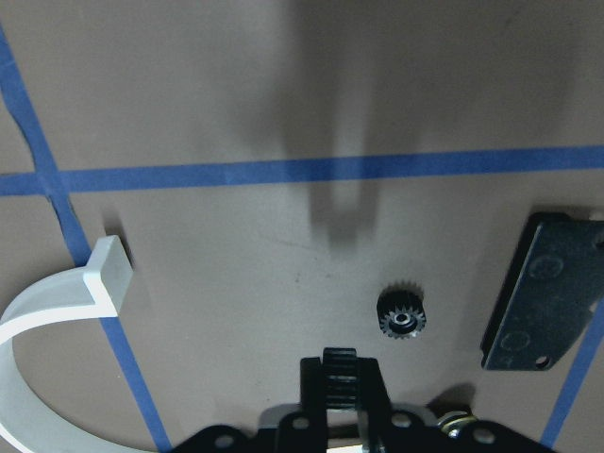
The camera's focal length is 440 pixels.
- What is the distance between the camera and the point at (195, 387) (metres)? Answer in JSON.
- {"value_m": 0.246}
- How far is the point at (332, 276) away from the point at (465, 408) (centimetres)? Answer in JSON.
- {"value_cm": 12.9}
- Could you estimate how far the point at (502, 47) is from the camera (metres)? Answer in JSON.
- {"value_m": 0.146}
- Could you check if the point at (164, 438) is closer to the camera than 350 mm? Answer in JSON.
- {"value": true}
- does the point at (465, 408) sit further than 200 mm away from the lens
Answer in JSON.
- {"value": true}
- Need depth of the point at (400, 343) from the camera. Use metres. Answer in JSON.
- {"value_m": 0.226}
